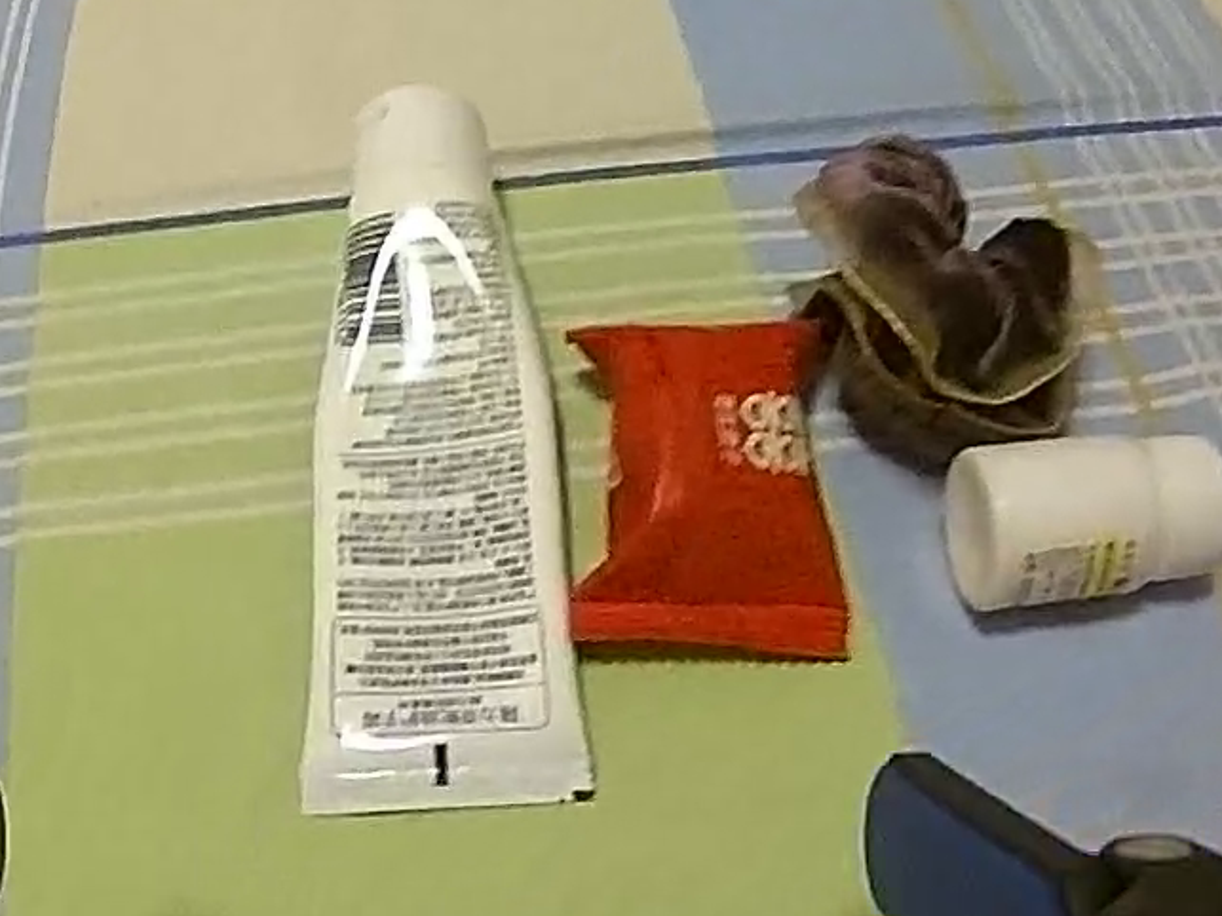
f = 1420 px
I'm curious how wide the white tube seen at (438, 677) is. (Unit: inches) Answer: 1.7 in
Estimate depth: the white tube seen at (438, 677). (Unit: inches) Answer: 8.9 in
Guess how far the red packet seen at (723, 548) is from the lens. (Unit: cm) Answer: 22.7 cm
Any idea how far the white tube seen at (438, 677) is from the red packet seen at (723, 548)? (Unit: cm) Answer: 5.1 cm
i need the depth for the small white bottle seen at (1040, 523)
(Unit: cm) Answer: 21.4 cm
